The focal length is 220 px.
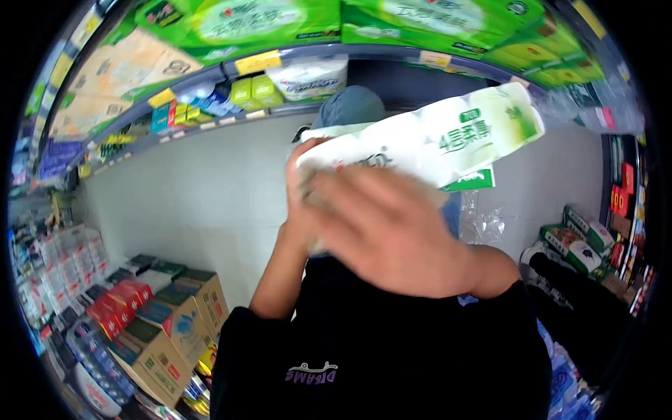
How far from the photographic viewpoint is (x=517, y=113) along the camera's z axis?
186 mm

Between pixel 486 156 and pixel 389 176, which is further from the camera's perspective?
pixel 486 156

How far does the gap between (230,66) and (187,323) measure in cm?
96.3

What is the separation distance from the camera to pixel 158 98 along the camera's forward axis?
1.187 feet

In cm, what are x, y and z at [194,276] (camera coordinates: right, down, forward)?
(-75.5, 32.2, 94.2)

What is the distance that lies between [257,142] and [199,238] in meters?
0.57

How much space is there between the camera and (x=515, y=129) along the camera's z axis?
188 mm

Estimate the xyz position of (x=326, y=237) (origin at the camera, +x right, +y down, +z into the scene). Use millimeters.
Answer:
(-7, 16, 164)

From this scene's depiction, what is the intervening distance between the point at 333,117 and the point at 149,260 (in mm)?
1323

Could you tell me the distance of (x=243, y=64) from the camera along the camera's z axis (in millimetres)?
350

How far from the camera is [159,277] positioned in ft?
2.69

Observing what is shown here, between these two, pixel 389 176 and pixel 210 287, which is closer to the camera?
pixel 389 176

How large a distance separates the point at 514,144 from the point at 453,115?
0.322 feet

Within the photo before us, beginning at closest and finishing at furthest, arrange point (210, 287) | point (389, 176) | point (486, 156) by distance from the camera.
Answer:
point (389, 176) → point (486, 156) → point (210, 287)

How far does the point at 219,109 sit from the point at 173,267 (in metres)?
0.90

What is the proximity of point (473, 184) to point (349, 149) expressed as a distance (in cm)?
27.2

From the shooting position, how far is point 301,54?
15.99 inches

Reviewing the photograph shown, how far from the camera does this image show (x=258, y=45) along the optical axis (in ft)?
0.99

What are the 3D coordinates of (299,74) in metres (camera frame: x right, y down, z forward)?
(-0.092, -0.362, 0.455)

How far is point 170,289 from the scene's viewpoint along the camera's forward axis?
768 millimetres

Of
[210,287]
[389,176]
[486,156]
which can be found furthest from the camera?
[210,287]

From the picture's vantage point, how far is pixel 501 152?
0.19 metres
